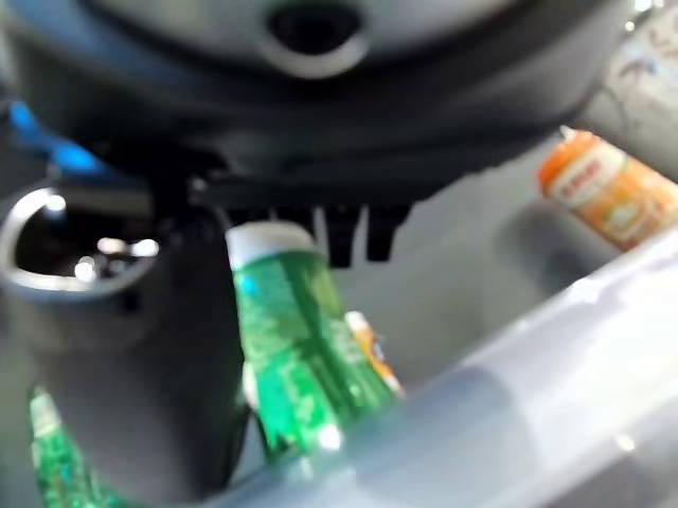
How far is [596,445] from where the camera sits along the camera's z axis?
0.201 ft

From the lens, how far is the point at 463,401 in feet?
0.248

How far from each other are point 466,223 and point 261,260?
0.966 ft

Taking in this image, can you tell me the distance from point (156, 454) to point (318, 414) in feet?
0.126

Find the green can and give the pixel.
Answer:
[302, 350]

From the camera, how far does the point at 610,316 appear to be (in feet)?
0.302

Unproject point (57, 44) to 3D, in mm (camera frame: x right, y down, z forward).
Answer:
(-35, -28, 39)

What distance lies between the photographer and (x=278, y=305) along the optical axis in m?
0.103

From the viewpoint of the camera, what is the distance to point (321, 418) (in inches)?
3.33

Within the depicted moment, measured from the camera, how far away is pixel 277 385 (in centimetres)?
8.9

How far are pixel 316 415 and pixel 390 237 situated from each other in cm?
7.5

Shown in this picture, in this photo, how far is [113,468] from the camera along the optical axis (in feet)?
0.198

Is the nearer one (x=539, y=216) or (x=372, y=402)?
(x=372, y=402)

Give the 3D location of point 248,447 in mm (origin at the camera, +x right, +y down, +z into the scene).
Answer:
(-21, 44, 77)

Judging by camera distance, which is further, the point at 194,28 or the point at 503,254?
the point at 503,254

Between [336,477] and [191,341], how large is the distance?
4.3cm

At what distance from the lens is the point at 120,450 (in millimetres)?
59
